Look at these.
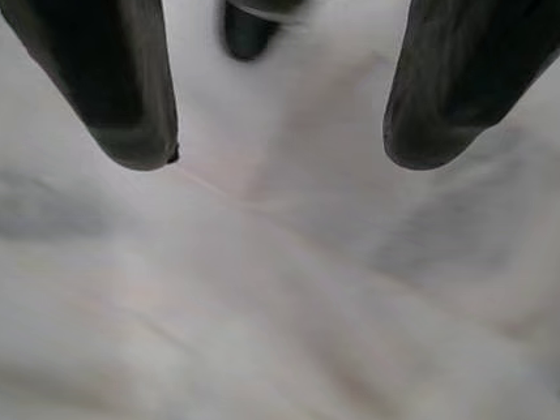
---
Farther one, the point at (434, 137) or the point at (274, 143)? The point at (274, 143), I'd say.
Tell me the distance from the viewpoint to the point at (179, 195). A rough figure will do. About 24 inches.
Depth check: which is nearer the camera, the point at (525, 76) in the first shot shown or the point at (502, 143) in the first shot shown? The point at (525, 76) in the first shot shown, by the look of it.
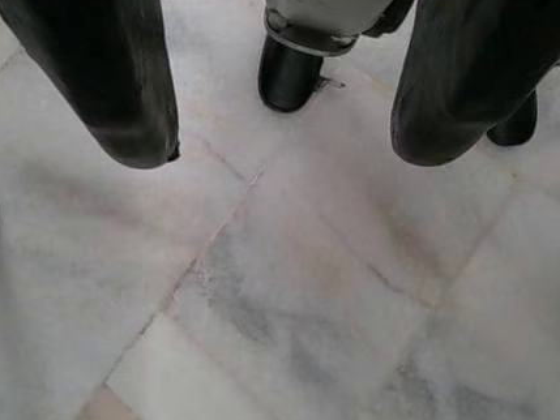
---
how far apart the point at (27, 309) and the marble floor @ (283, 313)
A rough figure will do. I get 12 inches.
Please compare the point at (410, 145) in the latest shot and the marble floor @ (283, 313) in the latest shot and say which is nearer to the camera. Should be the point at (410, 145) in the latest shot.
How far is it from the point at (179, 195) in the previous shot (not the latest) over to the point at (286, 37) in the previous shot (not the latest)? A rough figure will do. I'd say 9 inches.
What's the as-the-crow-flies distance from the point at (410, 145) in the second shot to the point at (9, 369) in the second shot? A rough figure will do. Looks like 26 inches.
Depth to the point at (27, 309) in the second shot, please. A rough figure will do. 24 inches or so.
